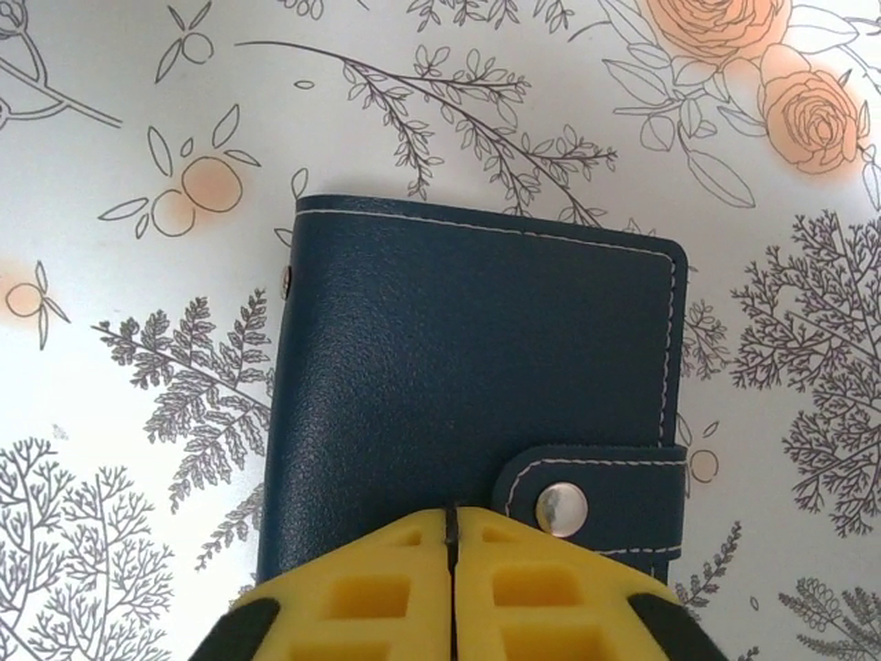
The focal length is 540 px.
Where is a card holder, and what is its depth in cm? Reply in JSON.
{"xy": [470, 372], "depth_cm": 9.6}
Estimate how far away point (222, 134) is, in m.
0.114
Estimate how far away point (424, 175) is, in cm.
11.9
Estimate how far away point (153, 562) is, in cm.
10.7
